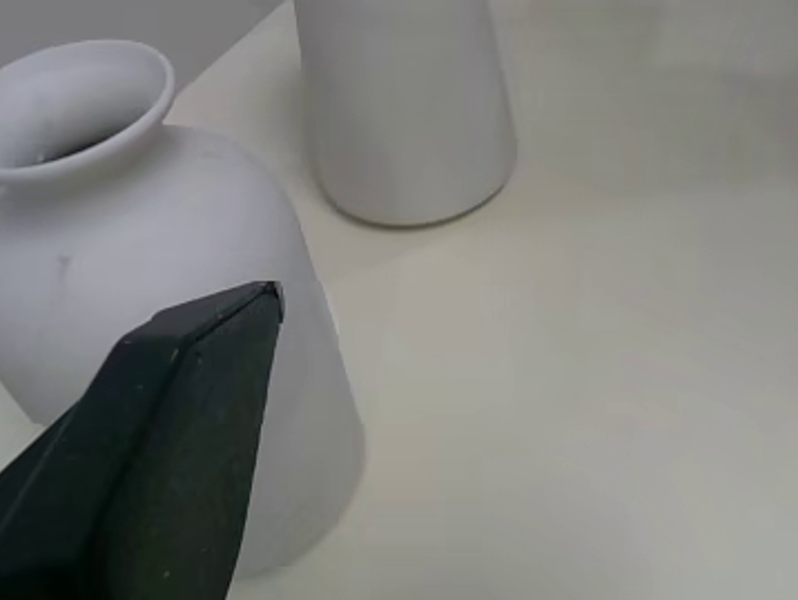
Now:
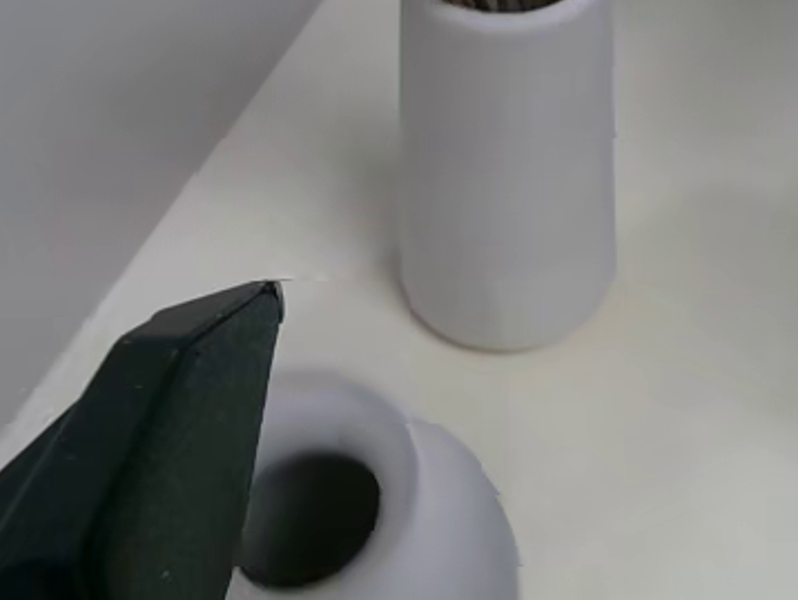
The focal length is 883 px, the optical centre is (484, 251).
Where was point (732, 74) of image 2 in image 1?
[671, 13]
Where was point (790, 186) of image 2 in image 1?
[711, 97]
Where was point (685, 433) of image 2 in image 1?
[571, 287]
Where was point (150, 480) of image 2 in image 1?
on the gripper
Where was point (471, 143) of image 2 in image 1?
out of view
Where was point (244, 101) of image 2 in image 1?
[224, 41]
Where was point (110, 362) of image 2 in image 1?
on the gripper
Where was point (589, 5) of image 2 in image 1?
out of view
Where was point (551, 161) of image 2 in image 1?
[421, 0]
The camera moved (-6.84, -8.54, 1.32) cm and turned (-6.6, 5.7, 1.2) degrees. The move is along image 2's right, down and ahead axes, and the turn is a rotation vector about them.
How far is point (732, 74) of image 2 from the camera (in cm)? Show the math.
In image 1: (671, 13)
Lens distortion: small
Without the rotation = (671, 13) rotated by (6.6, -5.7, -1.2) degrees = (580, -98)
Parallax in y = -98 - 74 = -172 px
Pixels from centre = -98 - 251 = -349 px
Depth = (focal length * move down - pixels from centre * move ahead) / parallax = (883 * (-8.54) - (-349) * 1.32) / (-172) = (-7540.82 - (-460.68)) / (-172) = -7080.14 / (-172) = 41.2 cm
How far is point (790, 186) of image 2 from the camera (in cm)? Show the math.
In image 1: (711, 97)
Lens distortion: small
Without the rotation = (711, 97) rotated by (6.6, -5.7, -1.2) degrees = (620, -10)
Parallax in y = -10 - 186 = -196 px
Pixels from centre = -10 - 251 = -261 px
Depth = (focal length * move down - pixels from centre * move ahead) / parallax = (883 * (-8.54) - (-261) * 1.32) / (-196) = (-7540.82 - (-344.52)) / (-196) = -7196.3 / (-196) = 36.7 cm
